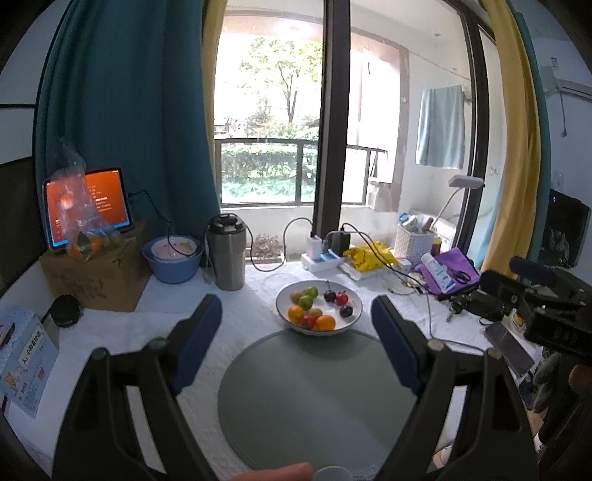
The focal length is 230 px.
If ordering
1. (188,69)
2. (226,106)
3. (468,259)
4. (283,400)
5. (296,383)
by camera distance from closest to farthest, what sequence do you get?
(283,400) < (296,383) < (188,69) < (468,259) < (226,106)

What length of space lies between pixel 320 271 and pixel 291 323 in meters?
0.261

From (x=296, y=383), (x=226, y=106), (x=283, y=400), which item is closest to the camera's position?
(x=283, y=400)

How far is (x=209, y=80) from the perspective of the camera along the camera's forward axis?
0.379 metres

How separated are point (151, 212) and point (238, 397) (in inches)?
21.28

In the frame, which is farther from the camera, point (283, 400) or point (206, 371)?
point (206, 371)

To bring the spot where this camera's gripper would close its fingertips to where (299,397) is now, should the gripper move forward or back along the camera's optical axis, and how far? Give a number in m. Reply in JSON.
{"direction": "forward", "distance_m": 0.143}

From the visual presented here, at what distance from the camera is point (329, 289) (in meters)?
0.522

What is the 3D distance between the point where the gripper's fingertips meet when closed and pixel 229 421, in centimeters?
24.8

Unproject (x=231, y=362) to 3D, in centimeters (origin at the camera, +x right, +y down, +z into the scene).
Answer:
(-10.3, 20.5, 32.5)

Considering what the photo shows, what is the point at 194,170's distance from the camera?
0.462m

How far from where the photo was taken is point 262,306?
474mm

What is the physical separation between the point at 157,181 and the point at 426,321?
2.470ft

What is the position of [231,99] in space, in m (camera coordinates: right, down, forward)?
(-0.203, -0.456, 0.625)

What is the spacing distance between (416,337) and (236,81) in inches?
31.35

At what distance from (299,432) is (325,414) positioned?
0.153ft

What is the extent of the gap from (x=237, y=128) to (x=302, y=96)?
0.247 meters

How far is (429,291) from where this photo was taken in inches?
20.16

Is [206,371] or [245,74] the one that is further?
[245,74]

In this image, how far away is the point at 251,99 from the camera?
640 millimetres

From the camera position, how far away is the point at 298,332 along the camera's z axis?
0.405m

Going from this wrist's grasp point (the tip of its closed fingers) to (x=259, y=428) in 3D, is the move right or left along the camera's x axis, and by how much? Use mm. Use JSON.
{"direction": "left", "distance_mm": 45}

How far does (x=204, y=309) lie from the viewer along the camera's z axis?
0.098m

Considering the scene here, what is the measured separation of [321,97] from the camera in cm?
61.0

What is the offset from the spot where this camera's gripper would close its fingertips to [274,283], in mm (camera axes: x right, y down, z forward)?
(-48, 78, 435)

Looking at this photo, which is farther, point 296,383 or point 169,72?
point 169,72

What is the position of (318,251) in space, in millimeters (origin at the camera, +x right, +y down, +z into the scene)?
(68, 36, 633)
